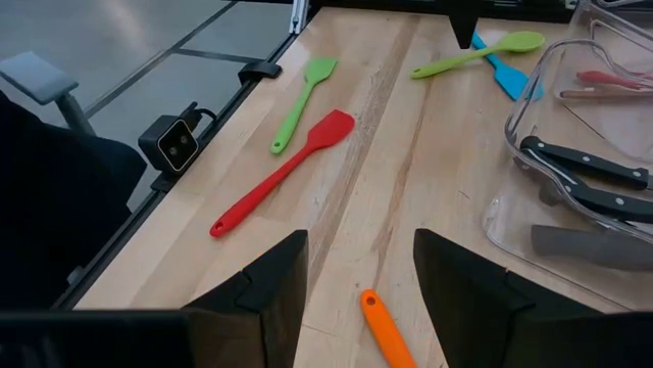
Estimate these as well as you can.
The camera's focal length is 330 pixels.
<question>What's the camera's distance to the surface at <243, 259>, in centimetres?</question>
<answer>29.7</answer>
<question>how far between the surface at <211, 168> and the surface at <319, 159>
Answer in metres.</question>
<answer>0.122</answer>
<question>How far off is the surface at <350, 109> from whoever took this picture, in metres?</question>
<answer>0.415</answer>
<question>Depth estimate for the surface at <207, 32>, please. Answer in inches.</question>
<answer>99.6</answer>
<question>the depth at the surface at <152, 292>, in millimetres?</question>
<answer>284</answer>
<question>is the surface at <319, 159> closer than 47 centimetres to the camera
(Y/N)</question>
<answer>Y</answer>
